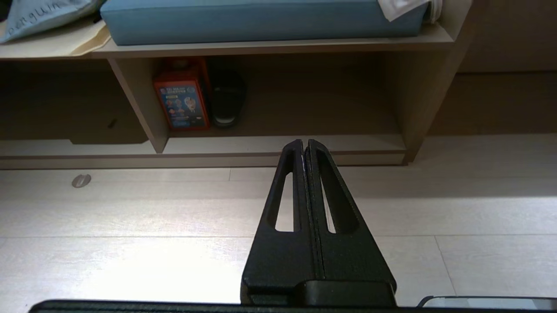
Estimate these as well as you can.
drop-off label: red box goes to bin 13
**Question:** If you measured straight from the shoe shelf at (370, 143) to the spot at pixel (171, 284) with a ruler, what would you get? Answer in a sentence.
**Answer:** The real-world distance between the shoe shelf at (370, 143) and the spot at pixel (171, 284) is approximately 69.9 cm.

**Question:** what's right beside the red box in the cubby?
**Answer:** a dark object is sitting just to the right of the red box.

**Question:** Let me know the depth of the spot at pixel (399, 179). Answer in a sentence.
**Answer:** The spot at pixel (399, 179) is at a depth of 89.9 cm.

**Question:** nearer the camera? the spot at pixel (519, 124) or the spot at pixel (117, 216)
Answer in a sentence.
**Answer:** In this photo, of the spot at pixel (519, 124) and the spot at pixel (117, 216), the one closer to the camera is the spot at pixel (117, 216).

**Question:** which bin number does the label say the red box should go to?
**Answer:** bin 13

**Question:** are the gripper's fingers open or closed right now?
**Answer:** closed together

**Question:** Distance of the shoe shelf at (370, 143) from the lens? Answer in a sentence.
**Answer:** Seen from the camera, the shoe shelf at (370, 143) lies at a depth of 90.8 cm.

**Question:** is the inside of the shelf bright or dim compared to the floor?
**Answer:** dim and shadowy

